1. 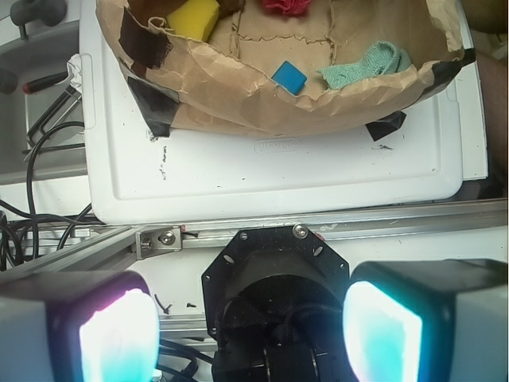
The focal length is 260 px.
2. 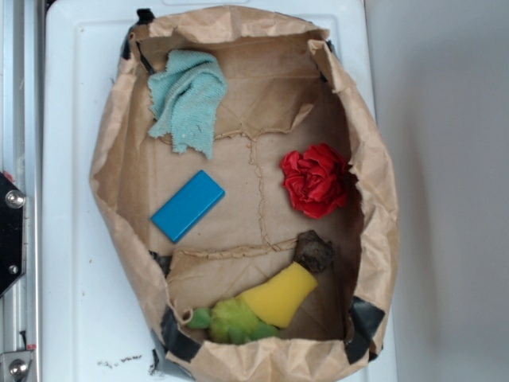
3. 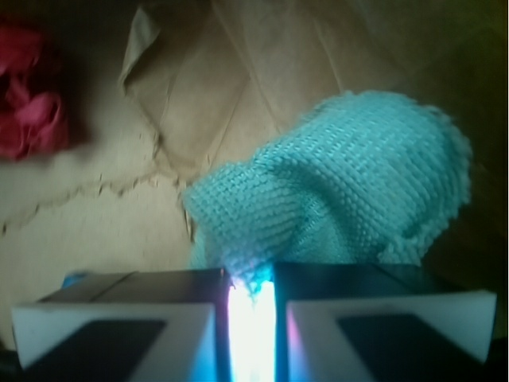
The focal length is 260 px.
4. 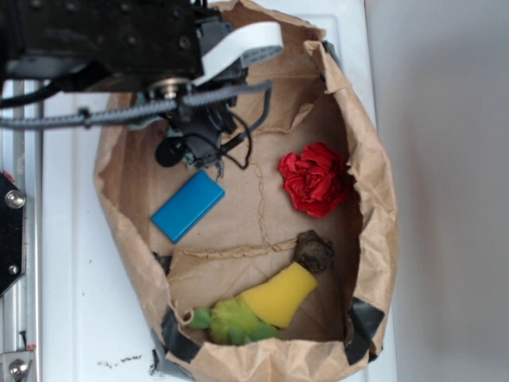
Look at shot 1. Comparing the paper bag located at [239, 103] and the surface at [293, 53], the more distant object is the surface at [293, 53].
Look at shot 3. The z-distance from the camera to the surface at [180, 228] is 121 millimeters.
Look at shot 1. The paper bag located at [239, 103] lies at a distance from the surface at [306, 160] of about 150 millimeters.
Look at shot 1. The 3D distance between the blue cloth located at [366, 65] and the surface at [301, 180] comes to 141 millimeters.
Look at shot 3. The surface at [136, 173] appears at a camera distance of 122 millimeters.
